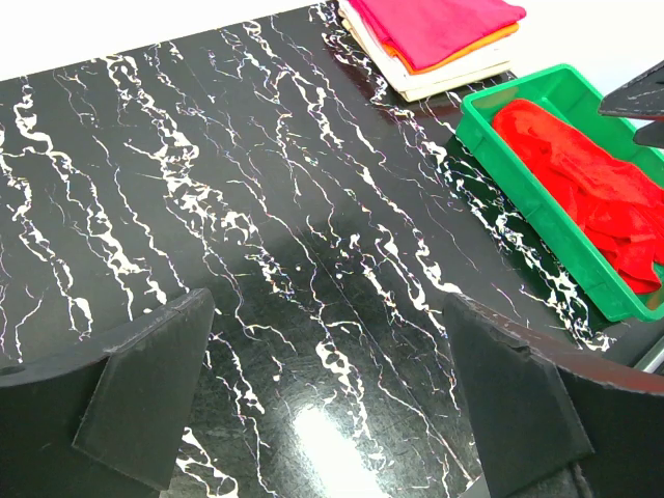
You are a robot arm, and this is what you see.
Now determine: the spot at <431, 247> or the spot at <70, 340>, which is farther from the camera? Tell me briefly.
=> The farther one is the spot at <431, 247>.
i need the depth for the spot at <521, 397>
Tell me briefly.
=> Approximately 3.5 in.
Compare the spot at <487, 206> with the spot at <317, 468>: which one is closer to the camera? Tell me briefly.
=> The spot at <317, 468>, it seems.
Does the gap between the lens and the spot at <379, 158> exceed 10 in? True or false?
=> True
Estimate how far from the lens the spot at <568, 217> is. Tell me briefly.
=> I'd estimate 19.8 in.
